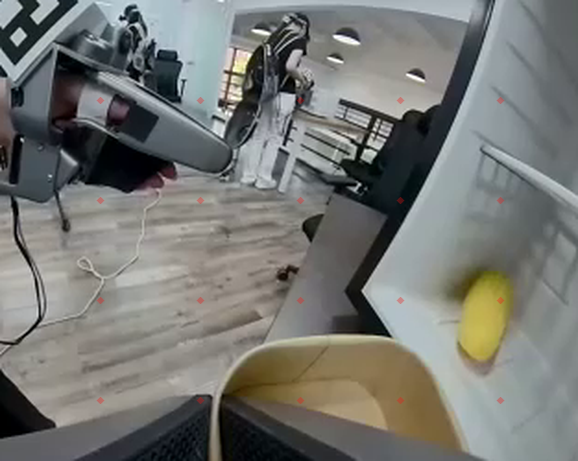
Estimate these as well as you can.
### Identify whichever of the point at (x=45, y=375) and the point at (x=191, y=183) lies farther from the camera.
point at (x=191, y=183)

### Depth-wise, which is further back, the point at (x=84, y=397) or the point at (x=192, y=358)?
point at (x=192, y=358)

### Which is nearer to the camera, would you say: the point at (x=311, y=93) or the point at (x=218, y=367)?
point at (x=218, y=367)

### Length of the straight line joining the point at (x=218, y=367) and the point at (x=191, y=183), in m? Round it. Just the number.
1.82

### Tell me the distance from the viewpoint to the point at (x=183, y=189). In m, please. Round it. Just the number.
2.26

